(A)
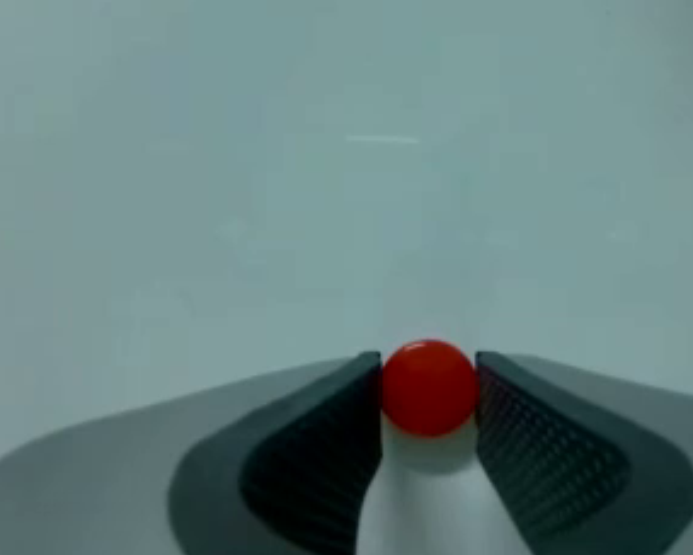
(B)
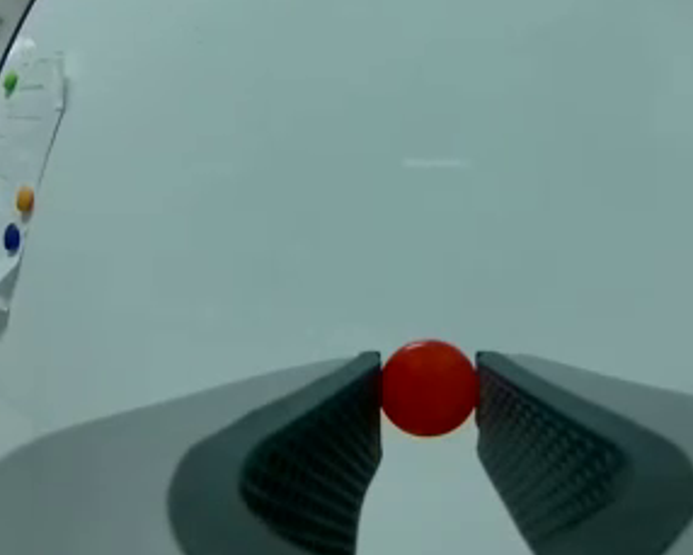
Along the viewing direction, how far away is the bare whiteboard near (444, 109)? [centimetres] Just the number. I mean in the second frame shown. 21.8
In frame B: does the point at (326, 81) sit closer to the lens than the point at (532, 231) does No.
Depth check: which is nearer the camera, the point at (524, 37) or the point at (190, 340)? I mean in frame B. point at (524, 37)
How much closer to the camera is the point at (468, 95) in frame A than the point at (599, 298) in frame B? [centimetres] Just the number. 7.0
